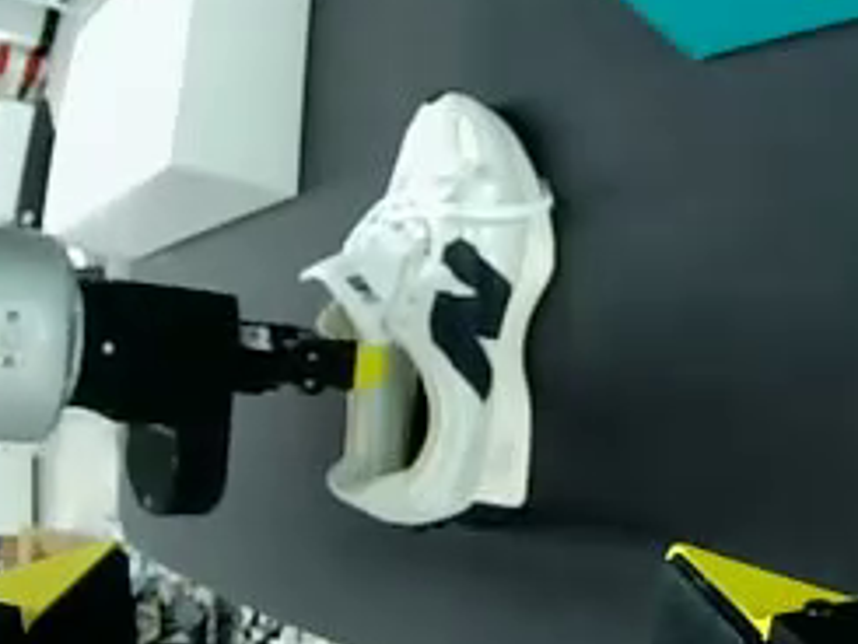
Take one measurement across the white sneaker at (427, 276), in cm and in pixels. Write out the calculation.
True size: about 27.8 cm
Opposite edges: (398, 524), (449, 96)
Size in pixels = sqrt((449 - 398)^2 + (524 - 96)^2) = 431 px
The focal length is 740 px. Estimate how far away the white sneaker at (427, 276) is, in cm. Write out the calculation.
Distance from the camera = focal length * true size / size in pixels = 740 * 27.8 / 431 = 47.7 cm
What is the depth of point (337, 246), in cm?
65.2
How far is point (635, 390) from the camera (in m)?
0.422
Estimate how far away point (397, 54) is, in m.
0.629
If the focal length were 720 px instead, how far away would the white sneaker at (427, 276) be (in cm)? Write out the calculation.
Distance from the camera = focal length * true size / size in pixels = 720 * 27.8 / 431 = 46.4 cm
